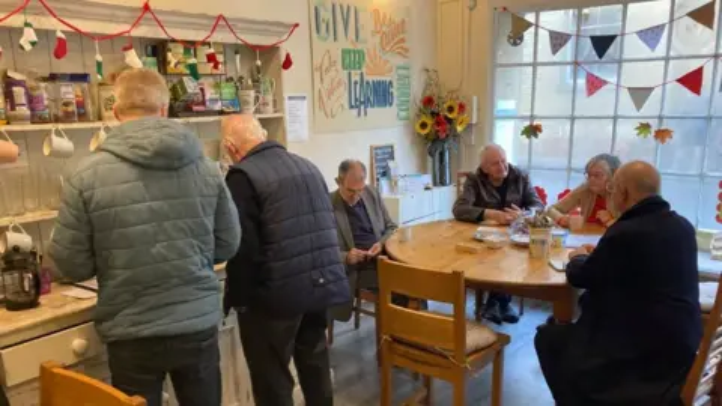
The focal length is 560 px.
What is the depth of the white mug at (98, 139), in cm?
225.5
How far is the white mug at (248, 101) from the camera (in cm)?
278.3
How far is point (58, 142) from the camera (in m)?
2.104
